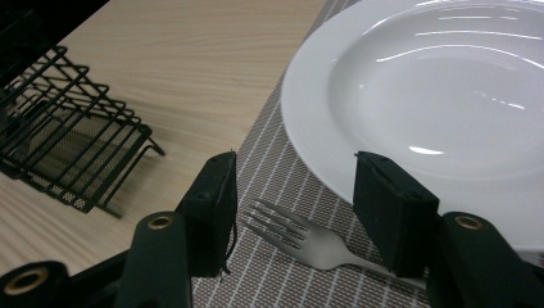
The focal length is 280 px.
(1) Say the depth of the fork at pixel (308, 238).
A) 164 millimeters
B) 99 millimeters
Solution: A
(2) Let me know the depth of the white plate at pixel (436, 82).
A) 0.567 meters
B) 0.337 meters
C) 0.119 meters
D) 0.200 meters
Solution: D
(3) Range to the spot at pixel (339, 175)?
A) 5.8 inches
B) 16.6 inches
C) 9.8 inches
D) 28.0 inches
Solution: A
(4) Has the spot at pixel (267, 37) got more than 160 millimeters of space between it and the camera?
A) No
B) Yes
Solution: B
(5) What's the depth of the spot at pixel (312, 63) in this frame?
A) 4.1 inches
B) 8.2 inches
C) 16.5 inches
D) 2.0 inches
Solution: B
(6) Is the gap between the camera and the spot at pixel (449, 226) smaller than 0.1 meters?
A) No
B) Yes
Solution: B
